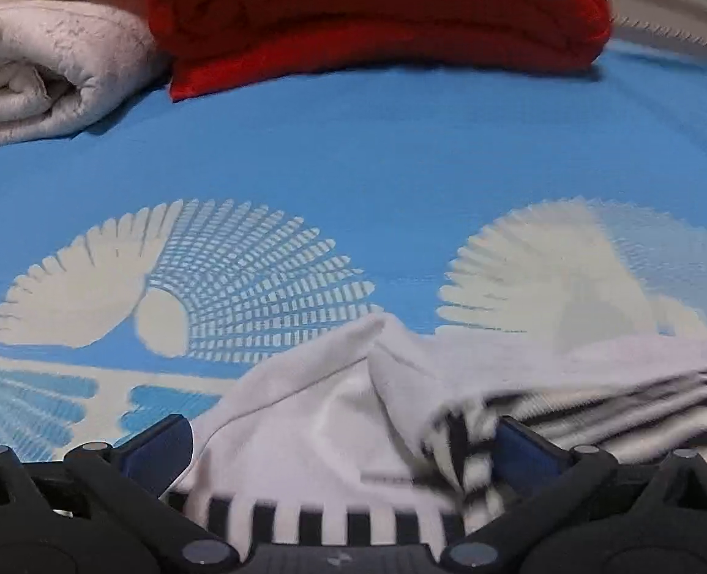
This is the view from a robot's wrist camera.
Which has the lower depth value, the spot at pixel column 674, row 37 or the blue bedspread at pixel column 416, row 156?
the blue bedspread at pixel column 416, row 156

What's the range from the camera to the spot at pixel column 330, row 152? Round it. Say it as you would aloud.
thirty-seven centimetres

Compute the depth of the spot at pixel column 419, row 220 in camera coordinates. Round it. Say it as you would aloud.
thirty centimetres

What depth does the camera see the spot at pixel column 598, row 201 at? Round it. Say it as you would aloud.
thirty-one centimetres

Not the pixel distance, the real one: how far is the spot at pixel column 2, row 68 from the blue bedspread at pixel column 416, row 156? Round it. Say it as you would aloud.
fifty-nine centimetres

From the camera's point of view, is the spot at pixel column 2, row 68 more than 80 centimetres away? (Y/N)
N

